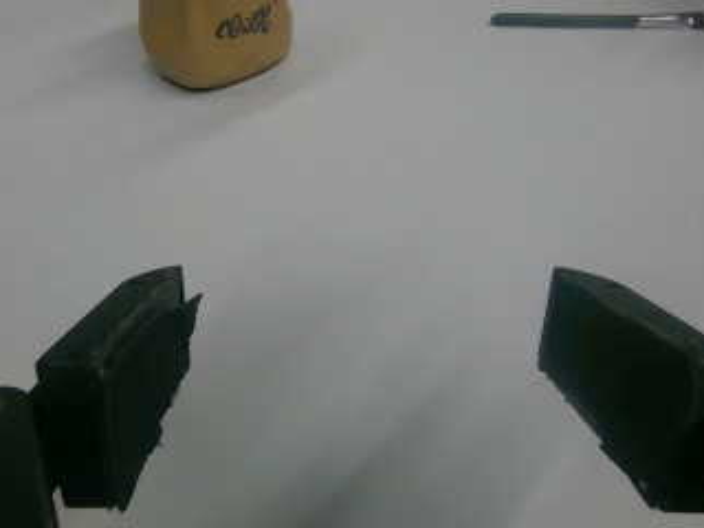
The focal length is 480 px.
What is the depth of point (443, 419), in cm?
15.5
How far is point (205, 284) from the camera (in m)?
0.186
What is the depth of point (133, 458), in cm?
7.1
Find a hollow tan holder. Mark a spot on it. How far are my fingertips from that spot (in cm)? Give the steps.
Where the fingertips would meet: pixel (364, 295), depth ≈ 11.4 cm
Hollow tan holder: pixel (214, 40), depth ≈ 24.0 cm
Forward = object depth - fingertip depth = 24.0 - 11.4 = 12.6 cm
Right of the fingertips ≈ -6.5 cm
Down from the fingertips ≈ -12.0 cm
Total distance = √(forward² + right² + down²) = √(12.6² + (-6.5)² + (-12.0)²) = 18.6 cm
